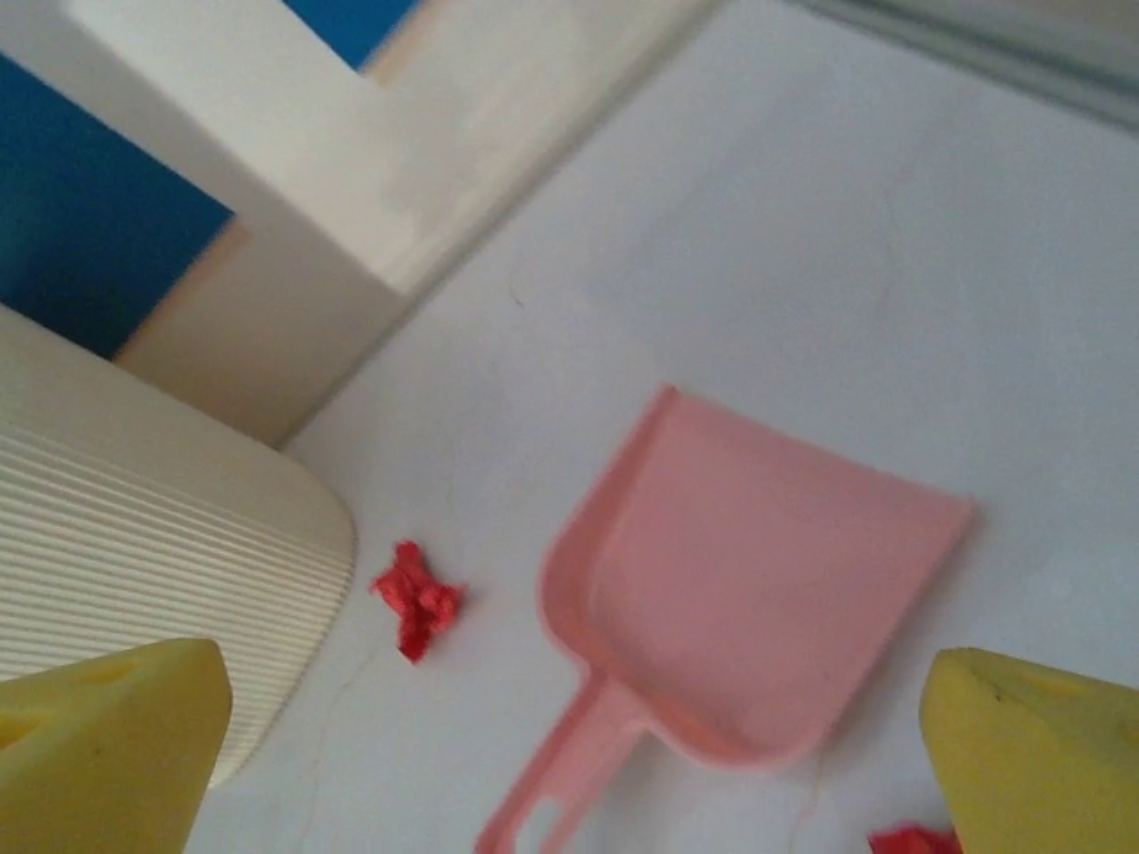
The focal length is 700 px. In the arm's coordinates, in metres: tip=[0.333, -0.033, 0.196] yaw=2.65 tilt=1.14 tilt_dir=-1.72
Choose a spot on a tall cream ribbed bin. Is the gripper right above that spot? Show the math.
Tall cream ribbed bin: pixel (152, 525)
Where the gripper would land: (912, 785)
Gap right in the image ≈ -0.290 m
Gap up in the image ≈ 0.114 m
Image right, in the arm's axes = (cos(yaw), sin(yaw)) = (cos(2.65), sin(2.65)) = (-0.882, 0.472)
Image up, in the arm's axes = (-sin(yaw), cos(yaw)) = (-0.472, -0.882)
Move = gap right × image right + gap up × image up = -0.290 × (-0.882, 0.472) + 0.114 × (-0.472, -0.882) = (0.202, -0.237) m
New position = tip + move = (0.333, -0.033) + (0.202, -0.237) = (0.535, -0.270) m
Distance to move = √(0.202² + (-0.237)²) = 0.311 m
Lined up (within 0.02 m)? 0.311 ≥ 0.02, so no
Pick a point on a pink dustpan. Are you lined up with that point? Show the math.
Pink dustpan: pixel (730, 582)
Where the gripper would land: (912, 785)
Gap right in the image ≈ -0.052 m
Gap up in the image ≈ 0.076 m
Image right, in the arm's axes = (cos(yaw), sin(yaw)) = (cos(2.65), sin(2.65)) = (-0.882, 0.472)
Image up, in the arm's axes = (-sin(yaw), cos(yaw)) = (-0.472, -0.882)
Move = gap right × image right + gap up × image up = -0.052 × (-0.882, 0.472) + 0.076 × (-0.472, -0.882) = (0.010, -0.092) m
New position = tip + move = (0.333, -0.033) + (0.010, -0.092) = (0.343, -0.125) m
Distance to move = √(0.010² + (-0.092)²) = 0.093 m
Lined up (within 0.02 m)? 0.093 ≥ 0.02, so no
